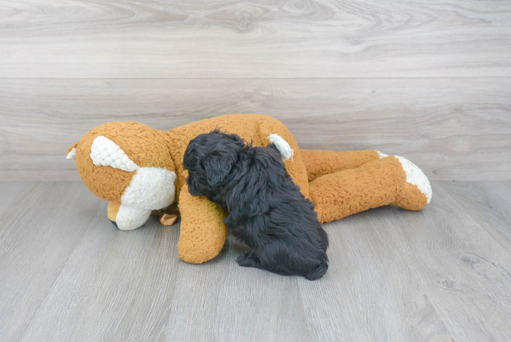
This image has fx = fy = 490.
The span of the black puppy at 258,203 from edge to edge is 12.9 cm.
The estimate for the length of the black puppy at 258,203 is 30.3 cm.
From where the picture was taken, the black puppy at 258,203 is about 79.9 cm away.
